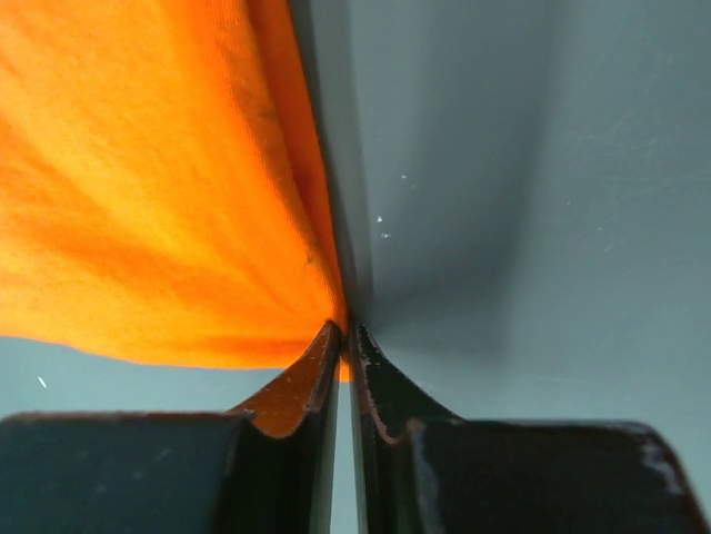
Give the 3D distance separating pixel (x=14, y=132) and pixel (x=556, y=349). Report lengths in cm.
17.6 centimetres
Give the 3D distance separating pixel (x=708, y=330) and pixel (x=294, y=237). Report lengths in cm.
11.4 centimetres
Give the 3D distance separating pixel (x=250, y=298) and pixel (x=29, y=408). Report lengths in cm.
23.9 centimetres
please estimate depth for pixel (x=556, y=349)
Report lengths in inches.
5.1 inches
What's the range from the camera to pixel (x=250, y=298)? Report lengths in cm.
14.6 centimetres
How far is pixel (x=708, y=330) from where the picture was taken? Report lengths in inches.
4.4 inches
